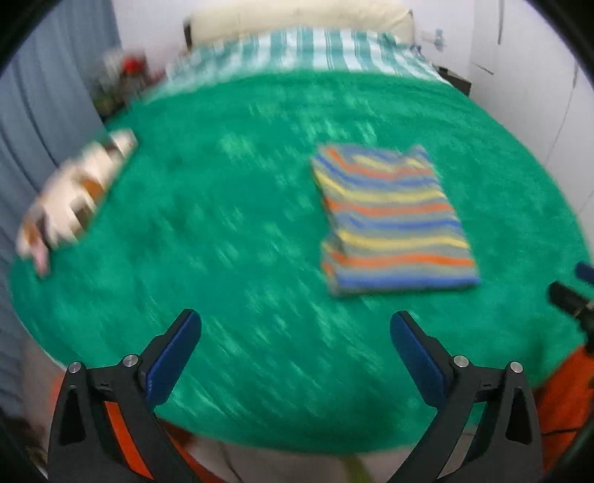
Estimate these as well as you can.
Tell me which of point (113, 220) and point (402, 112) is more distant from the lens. point (402, 112)
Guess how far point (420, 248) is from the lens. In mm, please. 234
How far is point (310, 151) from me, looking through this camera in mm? 378
